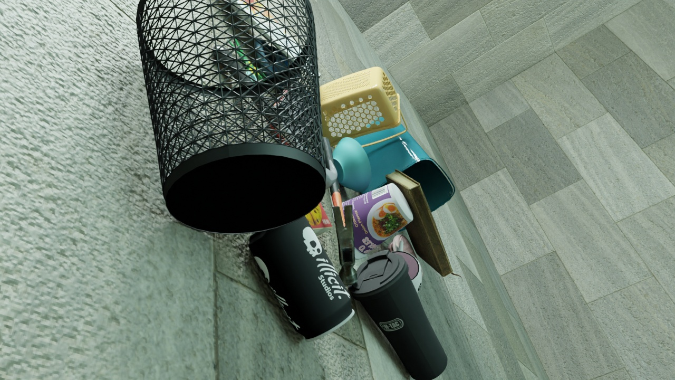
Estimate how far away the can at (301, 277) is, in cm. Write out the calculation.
Opposite edges: (273, 228), (331, 331)
Physical span across the view ~ 14.8 cm
Span in pixels = sqrt((331 - 273)**2 + (331 - 228)**2) = 118 px
Focal length ~ 480 px
Distance from the camera = focal length * physical span / span in pixels = 480 * 14.8 / 118 = 60.2 cm
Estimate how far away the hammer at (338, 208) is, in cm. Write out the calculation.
Opposite edges: (328, 139), (347, 286)
Physical span across the view ~ 26.9 cm
Span in pixels = sqrt((347 - 328)**2 + (286 - 139)**2) = 148 px
Distance from the camera = focal length * physical span / span in pixels = 480 * 26.9 / 148 = 87.2 cm
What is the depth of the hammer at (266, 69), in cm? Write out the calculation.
Opposite edges: (219, 46), (332, 185)
Physical span across the view ~ 29.7 cm
Span in pixels = sqrt((332 - 219)**2 + (185 - 46)**2) = 179 px
Distance from the camera = focal length * physical span / span in pixels = 480 * 29.7 / 179 = 79.6 cm
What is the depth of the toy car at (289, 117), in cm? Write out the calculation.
Opposite edges: (296, 81), (296, 147)
Physical span across the view ~ 12.8 cm
Span in pixels = 147 - 81 = 66 px
Distance from the camera = focal length * physical span / span in pixels = 480 * 12.8 / 66 = 93.1 cm
